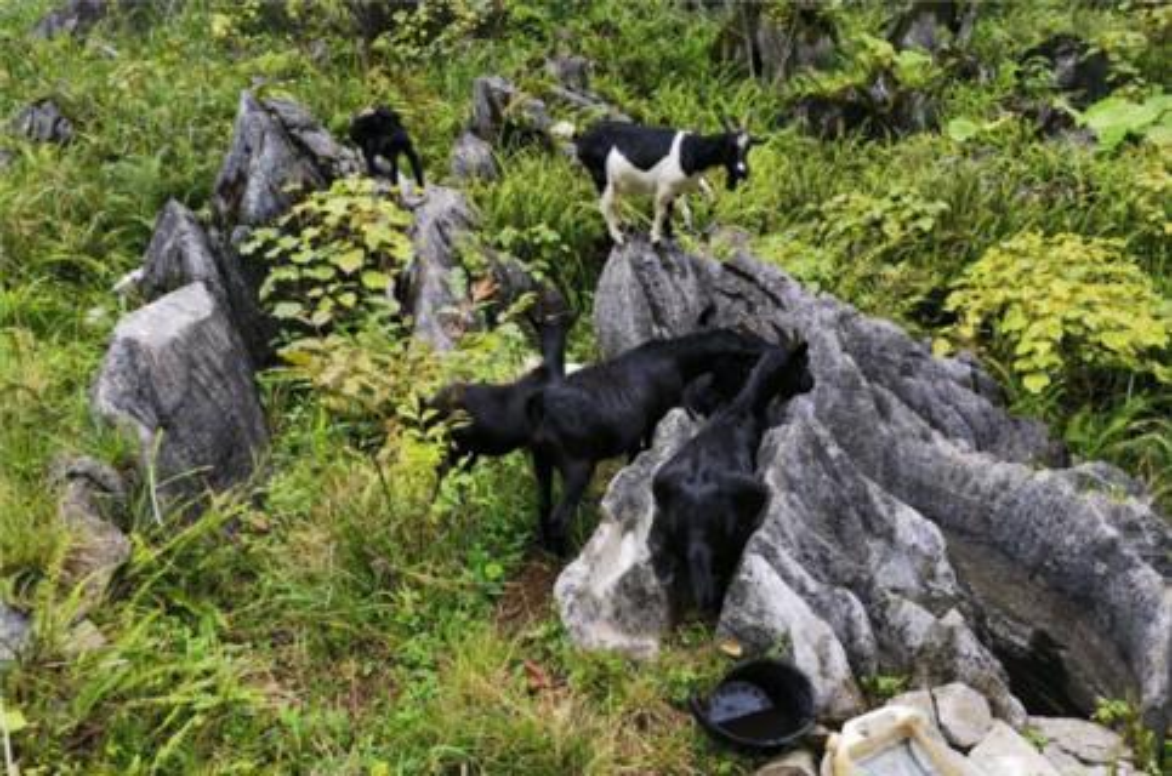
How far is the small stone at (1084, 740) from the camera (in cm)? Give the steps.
Edges: (1031, 716), (1119, 758)
Physical size ≈ 36.8 cm
Apparent size = √((1119 − 1031)² + (758 − 716)²) = 98 px
Focal length ≈ 1070 px
Distance = focal length × physical size ÷ apparent size = 1070 × 36.8 ÷ 98 = 401.8 cm
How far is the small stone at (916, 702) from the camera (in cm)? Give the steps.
Edges: (886, 702), (937, 724)
Physical size ≈ 21.0 cm
Apparent size = √((937 − 886)² + (724 − 702)²) = 56 px
Distance = focal length × physical size ÷ apparent size = 1070 × 21.0 ÷ 56 = 401.2 cm
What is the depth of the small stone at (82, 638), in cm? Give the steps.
Edges: (64, 638), (106, 638)
Physical size ≈ 15.7 cm
Apparent size = 106 − 64 = 42 px
Distance = focal length × physical size ÷ apparent size = 1070 × 15.7 ÷ 42 = 400.0 cm
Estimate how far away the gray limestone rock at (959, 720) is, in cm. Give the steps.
Edges: (948, 683), (968, 750)
Physical size ≈ 25.9 cm
Apparent size = √((968 − 948)² + (750 − 683)²) = 70 px
Distance = focal length × physical size ÷ apparent size = 1070 × 25.9 ÷ 70 = 395.9 cm
